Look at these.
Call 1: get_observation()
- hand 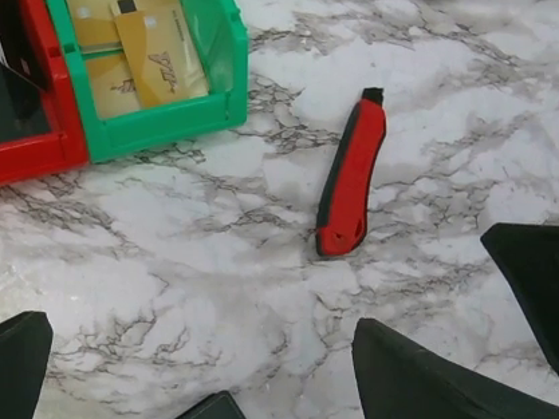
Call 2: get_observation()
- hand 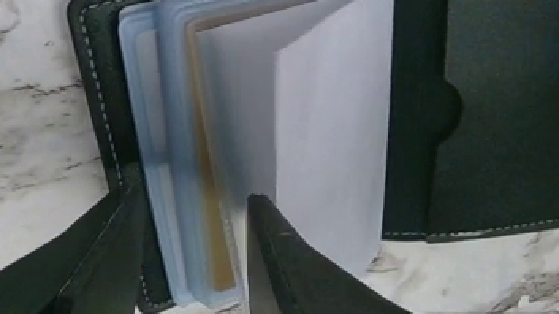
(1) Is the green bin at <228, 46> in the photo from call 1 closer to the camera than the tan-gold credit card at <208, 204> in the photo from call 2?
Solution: no
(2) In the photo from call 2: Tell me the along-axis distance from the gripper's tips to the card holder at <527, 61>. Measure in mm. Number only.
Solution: 48
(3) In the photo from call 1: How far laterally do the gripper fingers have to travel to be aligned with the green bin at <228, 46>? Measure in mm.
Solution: right by 14
